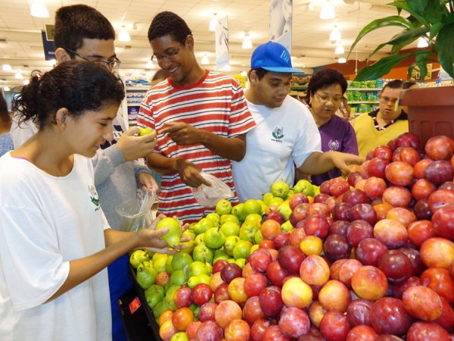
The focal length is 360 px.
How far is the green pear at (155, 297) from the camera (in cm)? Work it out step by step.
Endpoints: (163, 287), (147, 303)
Actual span ≈ 9.4 cm
Span in the image = √((163 − 147)² + (303 − 287)²) = 23 px
Distance from the camera = focal length × actual span / span in the image = 360 × 9.4 / 23 = 147.1 cm
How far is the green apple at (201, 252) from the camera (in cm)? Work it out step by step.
Endpoints: (192, 253), (213, 253)
Actual span ≈ 9.2 cm
Span in the image = 213 − 192 = 21 px
Distance from the camera = focal length × actual span / span in the image = 360 × 9.2 / 21 = 157.7 cm
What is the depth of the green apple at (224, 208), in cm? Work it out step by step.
Endpoints: (215, 207), (232, 207)
Actual span ≈ 8.9 cm
Span in the image = 232 − 215 = 17 px
Distance from the camera = focal length × actual span / span in the image = 360 × 8.9 / 17 = 188.5 cm
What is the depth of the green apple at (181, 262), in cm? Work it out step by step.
Endpoints: (171, 261), (192, 261)
Actual span ≈ 8.9 cm
Span in the image = 192 − 171 = 21 px
Distance from the camera = focal length × actual span / span in the image = 360 × 8.9 / 21 = 152.6 cm
